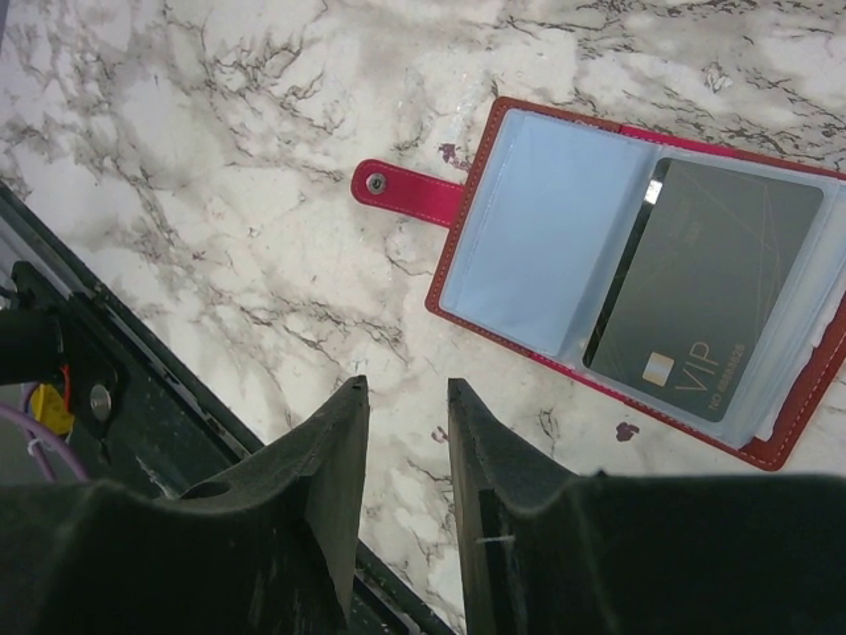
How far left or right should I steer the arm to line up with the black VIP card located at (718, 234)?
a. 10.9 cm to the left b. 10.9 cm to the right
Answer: b.
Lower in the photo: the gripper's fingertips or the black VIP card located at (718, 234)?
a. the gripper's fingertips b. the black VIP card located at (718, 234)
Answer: a.
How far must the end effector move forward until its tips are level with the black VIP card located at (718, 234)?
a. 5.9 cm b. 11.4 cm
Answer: a.
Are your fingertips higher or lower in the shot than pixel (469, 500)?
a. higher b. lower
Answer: a.
